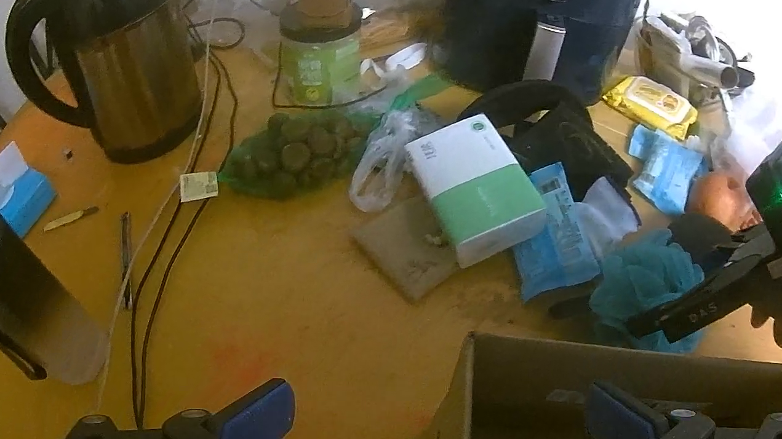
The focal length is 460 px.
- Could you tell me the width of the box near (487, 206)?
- 91 mm.
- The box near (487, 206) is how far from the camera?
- 402 mm.
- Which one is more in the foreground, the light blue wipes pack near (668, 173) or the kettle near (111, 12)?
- The kettle.
